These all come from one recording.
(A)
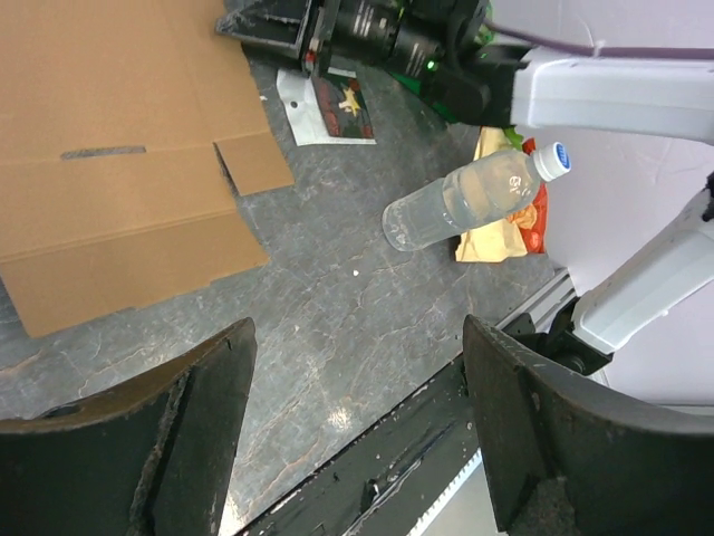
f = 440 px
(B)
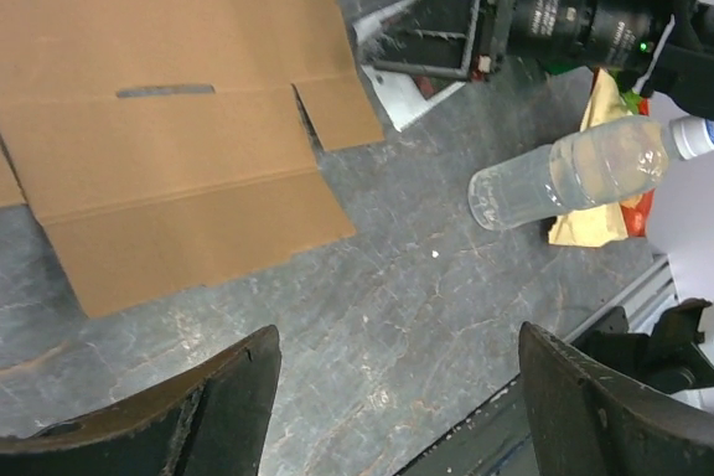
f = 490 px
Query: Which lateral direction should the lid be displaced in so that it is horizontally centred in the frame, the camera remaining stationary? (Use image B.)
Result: left
